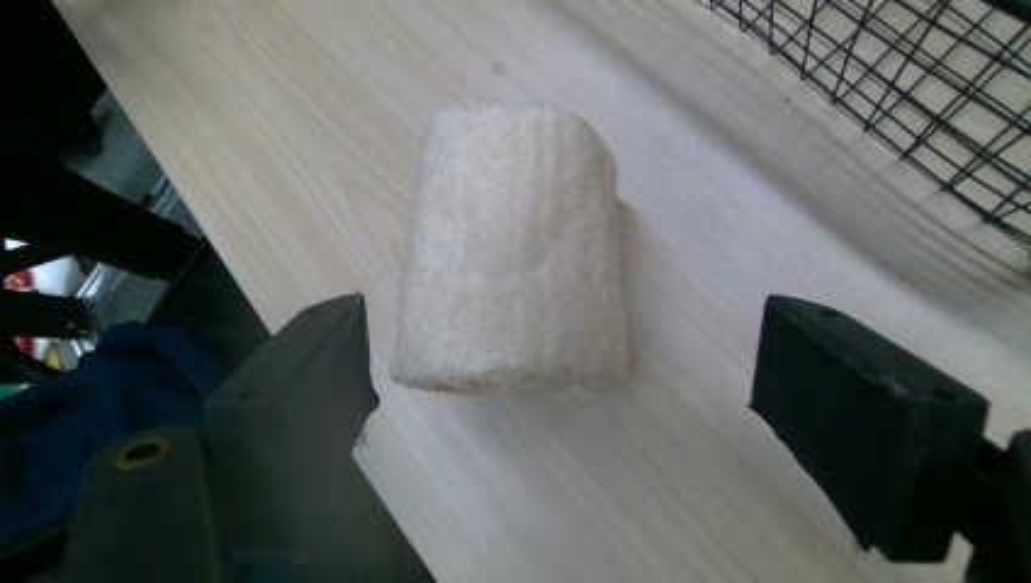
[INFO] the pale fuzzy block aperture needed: 6cm
